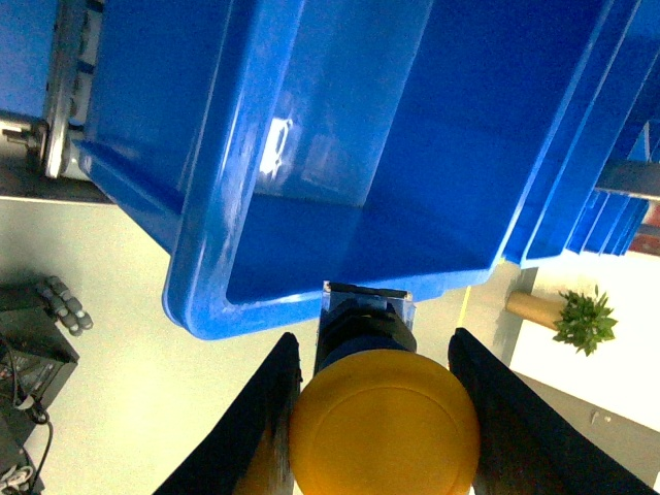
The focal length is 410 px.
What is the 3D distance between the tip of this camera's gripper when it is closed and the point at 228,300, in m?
0.069

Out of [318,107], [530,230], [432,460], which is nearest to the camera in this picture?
[432,460]

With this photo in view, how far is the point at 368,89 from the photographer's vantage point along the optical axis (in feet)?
1.430

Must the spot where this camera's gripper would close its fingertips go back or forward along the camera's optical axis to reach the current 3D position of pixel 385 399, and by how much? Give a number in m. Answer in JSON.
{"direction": "back", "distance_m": 0.026}

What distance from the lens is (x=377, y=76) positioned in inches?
17.29

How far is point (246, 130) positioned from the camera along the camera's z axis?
128 millimetres

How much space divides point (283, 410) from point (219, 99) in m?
0.093

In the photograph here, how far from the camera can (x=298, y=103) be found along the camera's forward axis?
1.258 feet

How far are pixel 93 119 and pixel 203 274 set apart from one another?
18.1 centimetres

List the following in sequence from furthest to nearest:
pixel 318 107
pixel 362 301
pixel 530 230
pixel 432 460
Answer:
pixel 530 230 > pixel 318 107 > pixel 362 301 > pixel 432 460

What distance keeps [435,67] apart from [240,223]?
382 millimetres

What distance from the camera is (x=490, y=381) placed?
0.261ft

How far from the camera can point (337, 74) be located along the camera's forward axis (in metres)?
0.401

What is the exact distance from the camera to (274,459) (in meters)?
0.079

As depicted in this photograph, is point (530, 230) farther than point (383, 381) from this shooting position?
Yes

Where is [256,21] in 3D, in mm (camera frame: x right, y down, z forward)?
(-21, -66, 116)

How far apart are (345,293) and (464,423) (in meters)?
0.053

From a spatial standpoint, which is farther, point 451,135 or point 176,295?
point 451,135

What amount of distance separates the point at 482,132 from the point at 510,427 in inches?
15.04

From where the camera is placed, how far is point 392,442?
7.5cm

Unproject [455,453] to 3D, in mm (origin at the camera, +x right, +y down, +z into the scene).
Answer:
(23, 37, 75)

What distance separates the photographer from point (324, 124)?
41.2 centimetres

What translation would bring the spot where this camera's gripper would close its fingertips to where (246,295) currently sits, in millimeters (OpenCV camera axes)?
(-42, -5, 65)

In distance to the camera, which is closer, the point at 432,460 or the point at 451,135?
the point at 432,460

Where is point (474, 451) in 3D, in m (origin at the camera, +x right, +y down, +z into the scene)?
(0.028, 0.038, 0.080)

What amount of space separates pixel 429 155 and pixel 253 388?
40.9cm

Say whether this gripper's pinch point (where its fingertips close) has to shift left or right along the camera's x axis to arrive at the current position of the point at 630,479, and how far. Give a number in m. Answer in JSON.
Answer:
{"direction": "right", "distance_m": 0.036}
